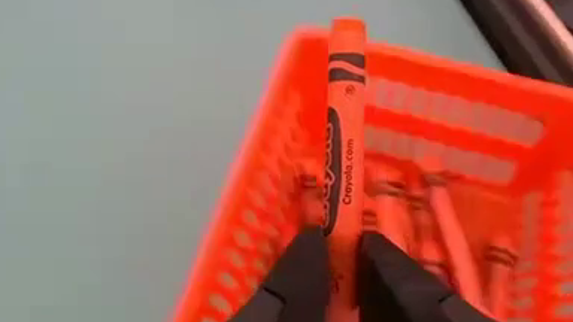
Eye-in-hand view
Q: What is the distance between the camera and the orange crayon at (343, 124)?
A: 0.099 meters
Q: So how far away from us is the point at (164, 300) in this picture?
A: 0.184 meters
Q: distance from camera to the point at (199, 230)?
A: 0.198 meters
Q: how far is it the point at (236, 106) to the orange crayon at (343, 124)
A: 0.135 meters
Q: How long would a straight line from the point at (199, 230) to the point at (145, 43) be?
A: 0.105 meters
